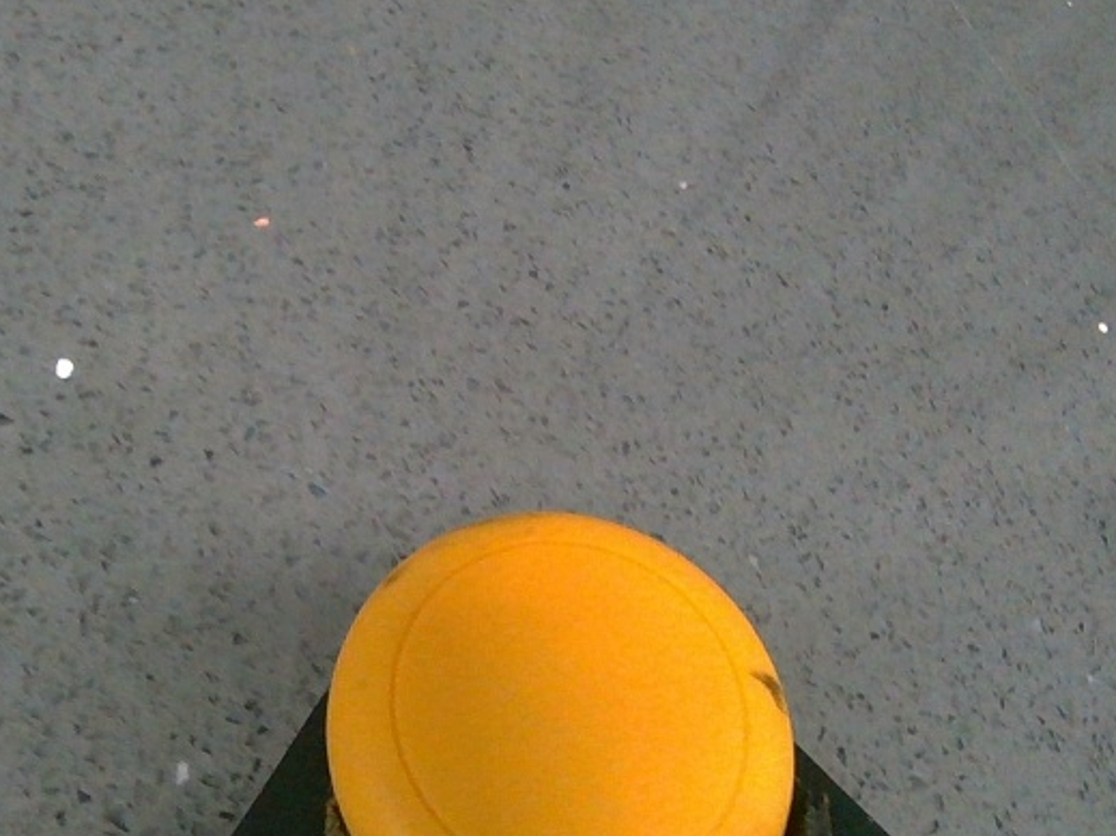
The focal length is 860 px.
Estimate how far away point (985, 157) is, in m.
0.298
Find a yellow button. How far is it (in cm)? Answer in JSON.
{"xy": [562, 742], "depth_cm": 6.6}
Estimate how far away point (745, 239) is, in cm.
24.6
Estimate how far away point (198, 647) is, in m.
0.155
